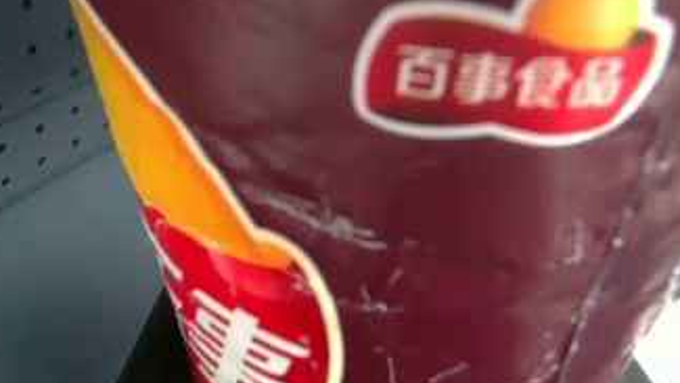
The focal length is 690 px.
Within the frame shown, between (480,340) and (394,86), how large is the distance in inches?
0.86

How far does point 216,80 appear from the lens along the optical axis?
0.041 m

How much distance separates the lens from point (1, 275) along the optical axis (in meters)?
0.343

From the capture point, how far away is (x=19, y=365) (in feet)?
1.016

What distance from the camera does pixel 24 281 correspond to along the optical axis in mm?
343

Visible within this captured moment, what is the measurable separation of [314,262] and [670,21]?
0.026 m

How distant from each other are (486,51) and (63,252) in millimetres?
363

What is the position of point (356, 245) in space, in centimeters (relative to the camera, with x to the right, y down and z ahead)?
(0.1, 0.4, 4.7)

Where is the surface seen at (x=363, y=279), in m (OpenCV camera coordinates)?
(0.002, 0.006, 0.049)

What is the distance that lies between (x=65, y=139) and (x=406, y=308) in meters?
0.386

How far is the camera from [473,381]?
0.054 meters

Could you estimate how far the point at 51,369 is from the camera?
31.2 cm

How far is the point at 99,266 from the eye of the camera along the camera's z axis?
0.362 meters

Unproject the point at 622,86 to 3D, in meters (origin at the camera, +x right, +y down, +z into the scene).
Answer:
(0.016, -0.006, 0.039)

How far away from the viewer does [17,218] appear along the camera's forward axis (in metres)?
0.372

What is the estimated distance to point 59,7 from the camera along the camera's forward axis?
35.0 centimetres

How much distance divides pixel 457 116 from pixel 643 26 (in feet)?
0.035
